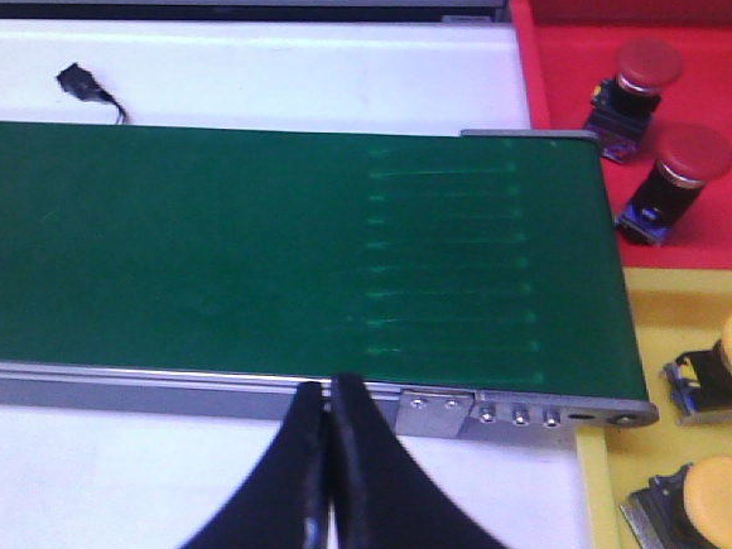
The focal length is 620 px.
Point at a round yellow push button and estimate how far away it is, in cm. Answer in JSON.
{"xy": [708, 482], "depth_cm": 25.1}
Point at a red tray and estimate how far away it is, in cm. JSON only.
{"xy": [573, 19], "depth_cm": 48.6}
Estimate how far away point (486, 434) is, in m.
0.34
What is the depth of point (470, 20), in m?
0.50
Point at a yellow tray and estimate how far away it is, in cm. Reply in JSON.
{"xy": [679, 306], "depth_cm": 35.2}
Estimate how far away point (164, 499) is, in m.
0.33
